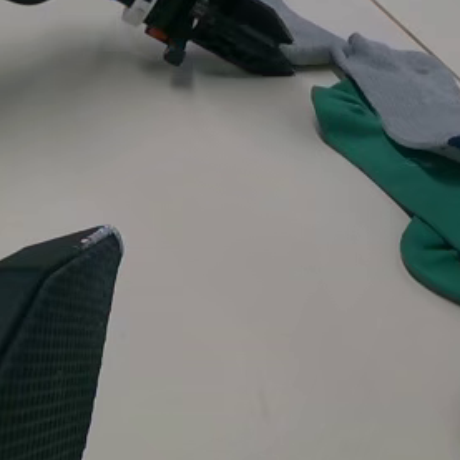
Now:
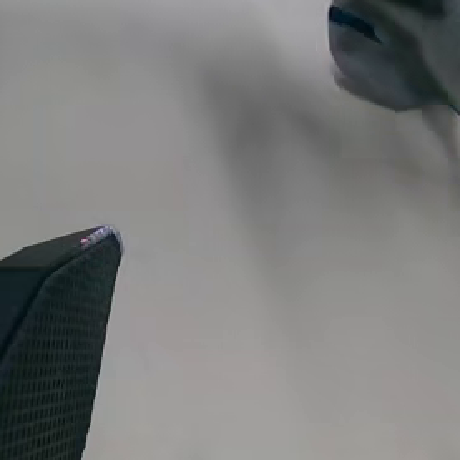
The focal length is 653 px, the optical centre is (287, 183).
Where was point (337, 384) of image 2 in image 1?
[263, 448]
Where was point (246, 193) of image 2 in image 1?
[164, 269]
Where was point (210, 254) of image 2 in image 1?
[131, 334]
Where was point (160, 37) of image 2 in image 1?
[72, 123]
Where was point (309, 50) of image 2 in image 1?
[219, 124]
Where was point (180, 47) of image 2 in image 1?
[92, 131]
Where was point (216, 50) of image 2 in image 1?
[128, 131]
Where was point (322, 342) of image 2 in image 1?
[247, 408]
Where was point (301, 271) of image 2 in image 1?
[222, 340]
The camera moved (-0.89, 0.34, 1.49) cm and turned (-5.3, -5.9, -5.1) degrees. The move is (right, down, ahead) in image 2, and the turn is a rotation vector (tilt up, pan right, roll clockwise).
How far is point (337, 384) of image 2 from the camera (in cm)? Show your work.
In image 1: (263, 448)
Lens distortion: small
Without the rotation = (263, 448) rotated by (5.3, 5.9, 5.1) degrees = (310, 380)
Disparity in x = 310 - 337 = -27 px
Pixels from centre = 310 - 287 = 23 px
Depth = (focal length * move right - pixels from centre * move ahead) / disparity = (653 * (-0.89) - 23 * 1.49) / (-27) = (-581.17 - 34.27) / (-27) = -615.44 / (-27) = 22.8 cm
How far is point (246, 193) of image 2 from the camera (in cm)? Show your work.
In image 1: (164, 269)
Lens distortion: small
Without the rotation = (164, 269) rotated by (5.3, 5.9, 5.1) degrees = (229, 199)
Disparity in x = 229 - 246 = -17 px
Pixels from centre = 229 - 287 = -58 px
Depth = (focal length * move right - pixels from centre * move ahead) / disparity = (653 * (-0.89) - (-58) * 1.49) / (-17) = (-581.17 - (-86.42)) / (-17) = -494.75 / (-17) = 29.1 cm
